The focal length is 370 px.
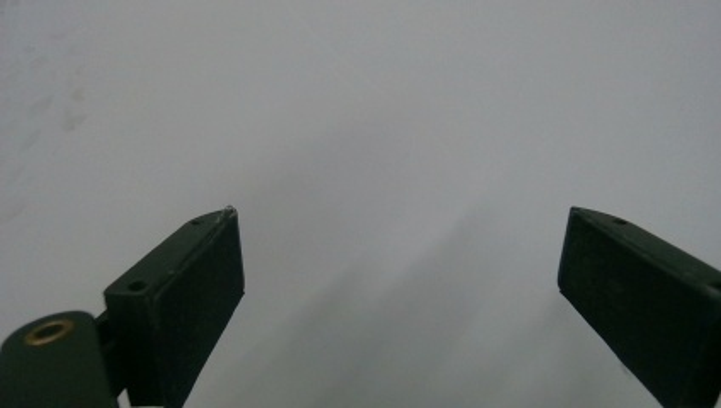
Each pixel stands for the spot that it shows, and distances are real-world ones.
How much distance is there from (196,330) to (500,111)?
153mm

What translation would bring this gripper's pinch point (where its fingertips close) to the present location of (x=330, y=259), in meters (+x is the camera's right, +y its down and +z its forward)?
(-0.021, 0.014, 0.030)

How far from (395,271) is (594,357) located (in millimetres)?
69

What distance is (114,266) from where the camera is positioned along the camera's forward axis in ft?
0.501

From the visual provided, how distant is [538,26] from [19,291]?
27.3 cm

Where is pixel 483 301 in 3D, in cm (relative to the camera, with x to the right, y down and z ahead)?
(4.3, 3.4, 12.9)

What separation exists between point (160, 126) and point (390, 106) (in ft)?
0.390

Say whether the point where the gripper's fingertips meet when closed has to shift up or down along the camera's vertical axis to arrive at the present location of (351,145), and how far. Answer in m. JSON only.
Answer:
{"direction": "up", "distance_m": 0.034}

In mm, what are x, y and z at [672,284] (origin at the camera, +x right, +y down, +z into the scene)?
(56, 15, 66)

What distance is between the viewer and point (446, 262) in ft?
0.451

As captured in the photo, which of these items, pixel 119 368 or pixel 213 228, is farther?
pixel 213 228

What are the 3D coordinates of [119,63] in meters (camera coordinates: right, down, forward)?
(-0.146, -0.085, 0.222)

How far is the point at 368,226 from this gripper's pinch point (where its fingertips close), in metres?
0.036

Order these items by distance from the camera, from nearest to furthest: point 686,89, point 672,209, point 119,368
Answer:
point 119,368 < point 672,209 < point 686,89

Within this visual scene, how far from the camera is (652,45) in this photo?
18.0 cm

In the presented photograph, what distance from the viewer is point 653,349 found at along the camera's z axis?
0.233 feet

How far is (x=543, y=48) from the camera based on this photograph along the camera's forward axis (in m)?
0.187

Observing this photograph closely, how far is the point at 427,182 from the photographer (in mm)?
155

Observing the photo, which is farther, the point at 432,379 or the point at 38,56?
the point at 38,56

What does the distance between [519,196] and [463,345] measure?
63 millimetres

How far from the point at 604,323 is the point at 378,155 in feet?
0.350

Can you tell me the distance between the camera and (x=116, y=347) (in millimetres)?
61

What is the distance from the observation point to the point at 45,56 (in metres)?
0.234

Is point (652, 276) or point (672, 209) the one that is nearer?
point (652, 276)

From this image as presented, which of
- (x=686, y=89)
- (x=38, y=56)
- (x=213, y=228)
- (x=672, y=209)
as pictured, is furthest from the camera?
(x=38, y=56)

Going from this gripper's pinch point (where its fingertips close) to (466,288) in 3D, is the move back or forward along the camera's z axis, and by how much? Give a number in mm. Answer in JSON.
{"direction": "forward", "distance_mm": 18}

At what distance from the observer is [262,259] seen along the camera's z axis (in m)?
0.147
